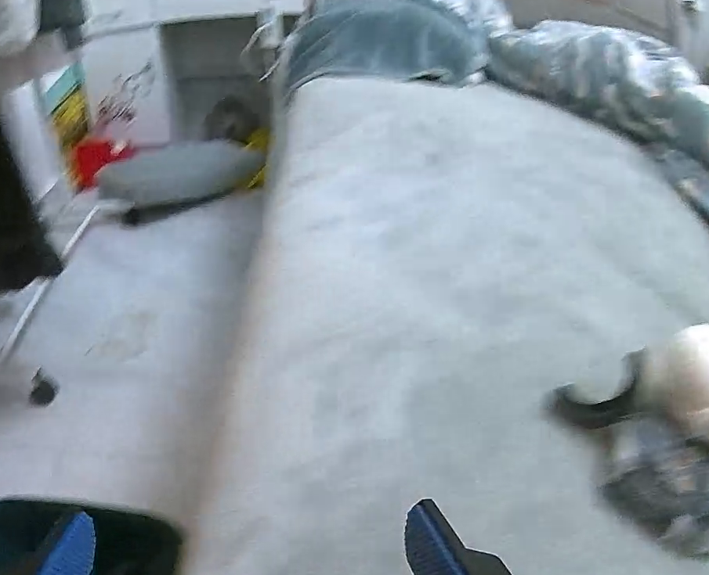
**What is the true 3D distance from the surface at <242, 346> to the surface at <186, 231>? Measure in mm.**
995 mm

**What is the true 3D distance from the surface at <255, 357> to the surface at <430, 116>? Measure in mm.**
500 mm

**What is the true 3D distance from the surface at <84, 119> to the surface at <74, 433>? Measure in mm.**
1210 mm

